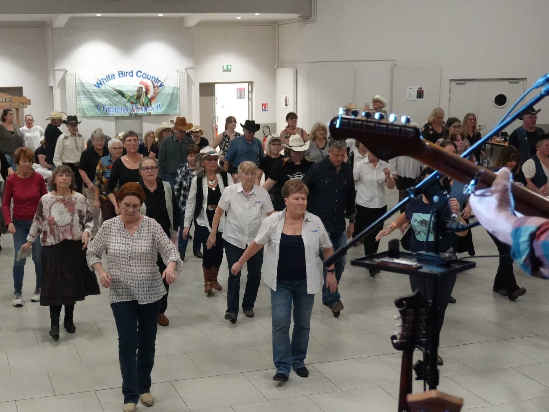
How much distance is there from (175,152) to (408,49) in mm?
6982

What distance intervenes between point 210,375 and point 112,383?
0.76m

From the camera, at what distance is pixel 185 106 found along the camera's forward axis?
16380 mm

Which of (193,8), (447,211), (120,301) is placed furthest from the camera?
(193,8)

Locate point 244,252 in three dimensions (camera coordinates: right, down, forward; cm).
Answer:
(-25, 39, 596)

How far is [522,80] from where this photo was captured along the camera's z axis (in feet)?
51.2

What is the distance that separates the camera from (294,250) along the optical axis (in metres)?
5.41

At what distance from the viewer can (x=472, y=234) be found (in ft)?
35.3

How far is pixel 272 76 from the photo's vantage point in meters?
17.6

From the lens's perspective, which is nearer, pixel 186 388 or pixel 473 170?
pixel 473 170

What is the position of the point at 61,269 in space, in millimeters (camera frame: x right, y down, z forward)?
(-1872, 559, 6171)

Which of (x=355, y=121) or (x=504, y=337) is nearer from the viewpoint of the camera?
(x=355, y=121)

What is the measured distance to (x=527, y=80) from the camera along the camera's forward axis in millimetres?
15565

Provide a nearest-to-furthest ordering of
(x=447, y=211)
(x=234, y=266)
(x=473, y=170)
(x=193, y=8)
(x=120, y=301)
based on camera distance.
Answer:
(x=473, y=170) < (x=447, y=211) < (x=120, y=301) < (x=234, y=266) < (x=193, y=8)

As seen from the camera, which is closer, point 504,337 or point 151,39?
point 504,337

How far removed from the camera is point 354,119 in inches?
70.2

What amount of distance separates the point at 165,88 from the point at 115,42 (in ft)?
4.84

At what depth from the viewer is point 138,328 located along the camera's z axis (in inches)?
196

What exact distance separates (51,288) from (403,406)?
473cm

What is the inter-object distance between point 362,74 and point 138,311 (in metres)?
11.4

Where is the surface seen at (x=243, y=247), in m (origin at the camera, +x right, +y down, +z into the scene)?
(-0.30, 0.40, 6.80)

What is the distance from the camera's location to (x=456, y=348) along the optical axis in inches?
244

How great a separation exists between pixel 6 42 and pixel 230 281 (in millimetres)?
11733
